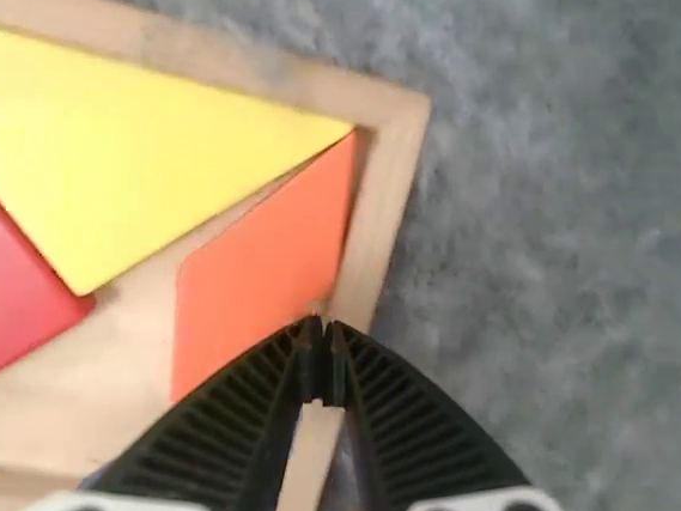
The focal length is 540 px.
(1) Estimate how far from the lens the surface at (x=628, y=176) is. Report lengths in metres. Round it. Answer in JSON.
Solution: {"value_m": 0.14}
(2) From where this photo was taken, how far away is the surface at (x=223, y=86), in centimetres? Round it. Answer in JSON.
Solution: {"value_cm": 12}
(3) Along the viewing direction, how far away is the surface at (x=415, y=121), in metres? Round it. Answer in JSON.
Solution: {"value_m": 0.13}
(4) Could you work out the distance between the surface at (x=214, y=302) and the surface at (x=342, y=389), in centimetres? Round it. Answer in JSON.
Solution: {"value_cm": 4}
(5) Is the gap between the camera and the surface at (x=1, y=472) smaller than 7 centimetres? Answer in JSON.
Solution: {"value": false}
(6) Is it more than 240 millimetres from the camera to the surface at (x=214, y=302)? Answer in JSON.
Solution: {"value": false}
